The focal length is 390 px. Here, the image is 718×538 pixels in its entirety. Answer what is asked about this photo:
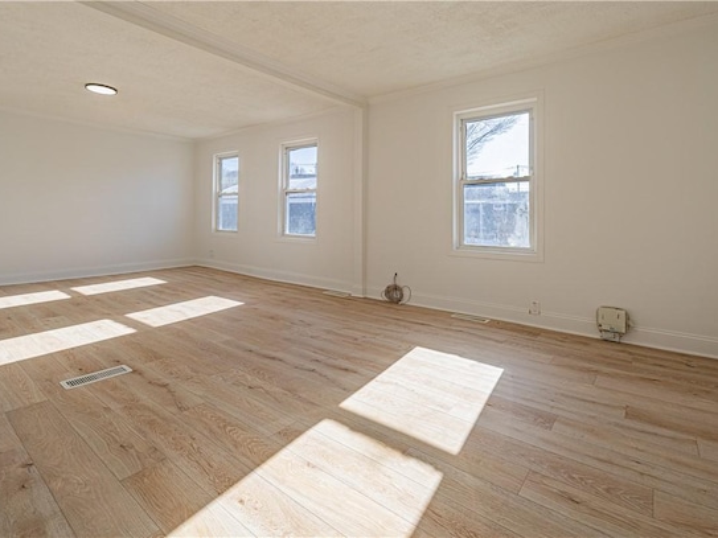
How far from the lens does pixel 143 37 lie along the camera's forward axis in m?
3.46

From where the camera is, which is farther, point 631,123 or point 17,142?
point 17,142

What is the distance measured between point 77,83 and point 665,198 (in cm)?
617

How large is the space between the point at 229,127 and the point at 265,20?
4028 mm

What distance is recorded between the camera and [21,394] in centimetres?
231

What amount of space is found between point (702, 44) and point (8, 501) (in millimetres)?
4845

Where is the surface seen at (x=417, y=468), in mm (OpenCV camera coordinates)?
(245, 835, 1634)

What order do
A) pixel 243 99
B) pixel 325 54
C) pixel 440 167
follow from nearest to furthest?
pixel 325 54, pixel 440 167, pixel 243 99

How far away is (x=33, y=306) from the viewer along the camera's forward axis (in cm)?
455

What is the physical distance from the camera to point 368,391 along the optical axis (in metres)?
2.37

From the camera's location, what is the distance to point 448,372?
2672 millimetres

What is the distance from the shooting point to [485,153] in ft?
13.6

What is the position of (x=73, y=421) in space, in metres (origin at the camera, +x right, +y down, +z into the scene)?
(-1.45, 0.77, 2.01)

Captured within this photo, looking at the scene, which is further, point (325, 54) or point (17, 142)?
point (17, 142)

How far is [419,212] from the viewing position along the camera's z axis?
4.61 meters

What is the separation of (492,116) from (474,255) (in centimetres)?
147

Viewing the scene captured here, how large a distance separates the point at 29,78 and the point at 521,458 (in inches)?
237

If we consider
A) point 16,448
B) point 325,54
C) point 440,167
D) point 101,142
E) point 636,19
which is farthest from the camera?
point 101,142

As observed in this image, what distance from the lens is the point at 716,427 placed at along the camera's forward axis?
1.95 metres

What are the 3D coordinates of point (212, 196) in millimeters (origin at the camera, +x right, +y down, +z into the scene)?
(-2859, -1421, 7704)

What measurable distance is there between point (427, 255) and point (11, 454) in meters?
3.80

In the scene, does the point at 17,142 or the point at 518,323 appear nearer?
the point at 518,323

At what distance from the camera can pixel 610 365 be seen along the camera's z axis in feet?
9.16
